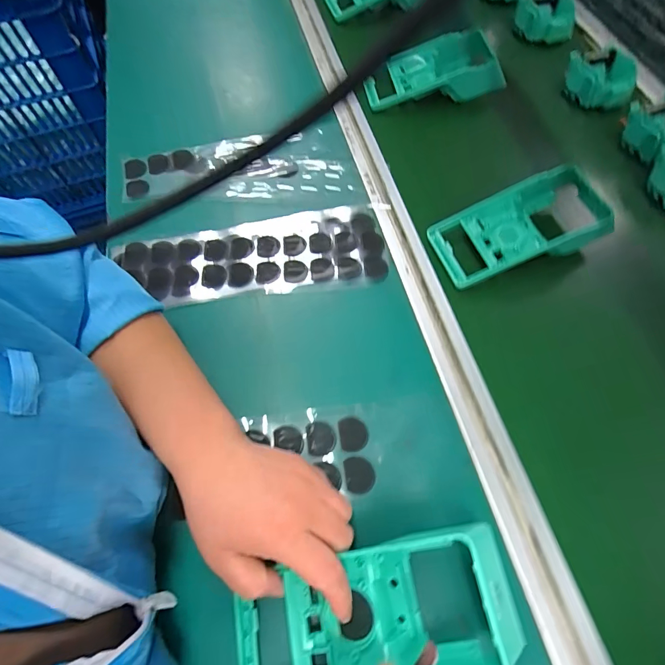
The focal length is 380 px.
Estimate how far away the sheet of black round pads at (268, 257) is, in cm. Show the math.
Endpoints: (128, 273), (383, 238)
True span ≈ 27.9 cm
Apparent span = √((383 − 128)² + (273 − 238)²) = 257 px
Distance from the camera = focal length × true span / apparent span = 380 × 27.9 / 257 = 41.3 cm
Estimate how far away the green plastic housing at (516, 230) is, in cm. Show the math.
Endpoints: (444, 269), (597, 193)
True span ≈ 18.1 cm
Apparent span = √((597 − 444)² + (269 − 193)²) = 171 px
Distance from the camera = focal length × true span / apparent span = 380 × 18.1 / 171 = 40.2 cm
